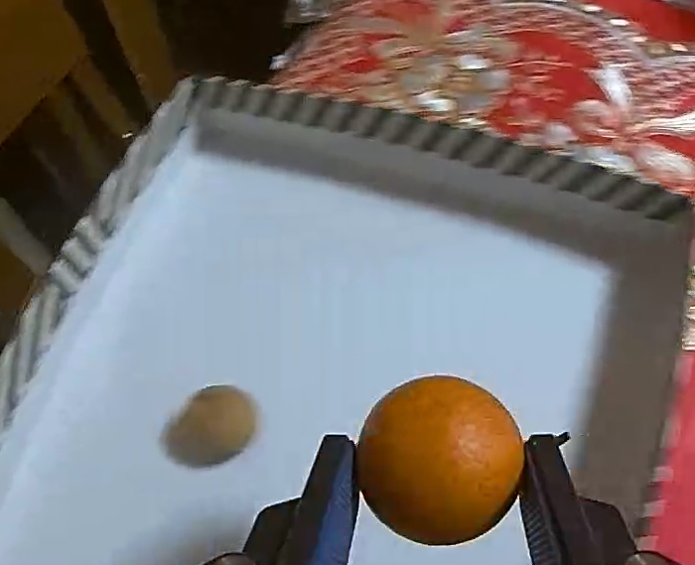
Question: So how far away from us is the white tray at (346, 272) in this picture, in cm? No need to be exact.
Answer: 24 centimeters

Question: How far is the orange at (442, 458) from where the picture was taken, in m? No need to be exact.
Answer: 0.10 meters

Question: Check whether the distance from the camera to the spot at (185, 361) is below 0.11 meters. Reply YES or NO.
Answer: NO

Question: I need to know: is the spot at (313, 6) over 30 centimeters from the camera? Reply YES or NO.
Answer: YES

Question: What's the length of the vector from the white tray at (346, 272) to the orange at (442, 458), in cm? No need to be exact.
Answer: 15 centimeters

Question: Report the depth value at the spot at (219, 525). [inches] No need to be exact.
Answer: 8 inches

